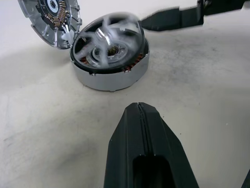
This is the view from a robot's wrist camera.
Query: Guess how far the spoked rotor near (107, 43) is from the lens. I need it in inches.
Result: 7.2 in
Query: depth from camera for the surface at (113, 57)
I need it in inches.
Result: 6.9 in
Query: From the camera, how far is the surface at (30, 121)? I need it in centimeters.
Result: 15.5 cm
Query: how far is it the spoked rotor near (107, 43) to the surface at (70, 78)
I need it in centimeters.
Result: 6.4 cm
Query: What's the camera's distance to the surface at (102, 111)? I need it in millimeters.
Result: 157 mm
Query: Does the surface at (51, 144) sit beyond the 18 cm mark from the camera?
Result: no
